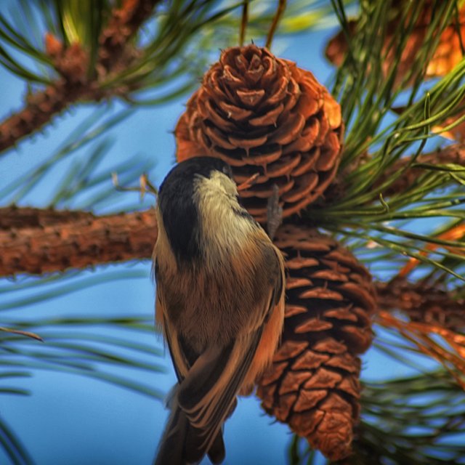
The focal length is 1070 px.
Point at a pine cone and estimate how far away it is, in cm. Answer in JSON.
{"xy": [320, 341], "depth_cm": 33.7}
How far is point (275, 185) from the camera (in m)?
0.332
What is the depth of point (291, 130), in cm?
33.2
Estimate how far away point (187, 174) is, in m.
0.312
